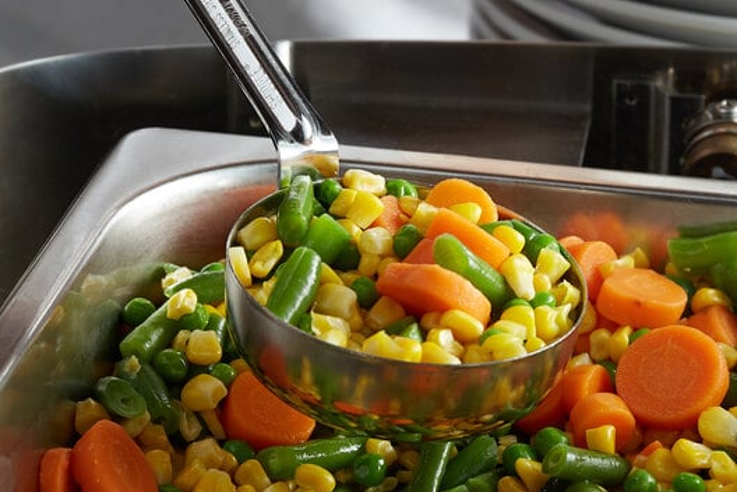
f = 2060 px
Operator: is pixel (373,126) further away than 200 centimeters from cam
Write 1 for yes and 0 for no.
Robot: 0
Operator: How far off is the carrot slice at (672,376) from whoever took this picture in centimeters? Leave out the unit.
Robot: 65.2
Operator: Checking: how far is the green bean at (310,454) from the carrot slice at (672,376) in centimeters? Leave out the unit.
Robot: 11.8
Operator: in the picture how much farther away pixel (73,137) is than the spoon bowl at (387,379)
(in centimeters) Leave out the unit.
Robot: 16.7
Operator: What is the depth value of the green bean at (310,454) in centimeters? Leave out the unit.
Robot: 63.0
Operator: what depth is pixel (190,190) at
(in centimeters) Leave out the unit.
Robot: 70.2
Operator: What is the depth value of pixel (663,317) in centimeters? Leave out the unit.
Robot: 67.2
